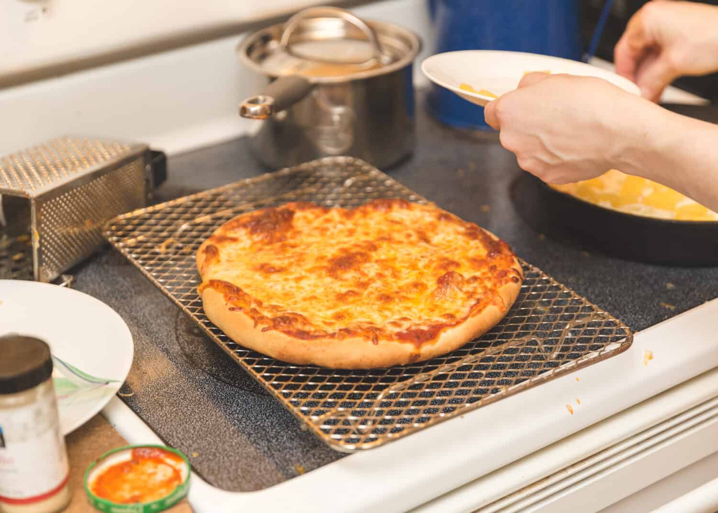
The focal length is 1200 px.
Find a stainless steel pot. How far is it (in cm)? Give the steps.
Position in the image: (332, 89)
Endpoints: (246, 99), (413, 90)
Apparent span = sqrt((413 - 246)**2 + (99 - 90)**2) = 167 px
Real span ~ 17.8 cm
Depth = focal length * real span / apparent span = 1200 * 17.8 / 167 = 127.9 cm
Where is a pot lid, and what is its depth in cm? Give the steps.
Position in the image: (328, 46)
Endpoints: (239, 49), (419, 43)
Apparent span = sqrt((419 - 239)**2 + (49 - 43)**2) = 180 px
Real span ~ 19.9 cm
Depth = focal length * real span / apparent span = 1200 * 19.9 / 180 = 132.7 cm
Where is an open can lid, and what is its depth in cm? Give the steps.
Position in the image: (129, 456)
Endpoints: (84, 485), (189, 473)
Apparent span = sqrt((189 - 84)**2 + (485 - 473)**2) = 106 px
Real span ~ 7.5 cm
Depth = focal length * real span / apparent span = 1200 * 7.5 / 106 = 84.9 cm
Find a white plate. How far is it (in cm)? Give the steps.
Position in the image: (503, 71)
Endpoints: (421, 69), (637, 86)
Apparent span = sqrt((637 - 421)**2 + (86 - 69)**2) = 217 px
Real span ~ 20.0 cm
Depth = focal length * real span / apparent span = 1200 * 20.0 / 217 = 110.6 cm
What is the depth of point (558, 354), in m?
0.972
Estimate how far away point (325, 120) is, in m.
1.250
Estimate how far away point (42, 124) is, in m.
1.259
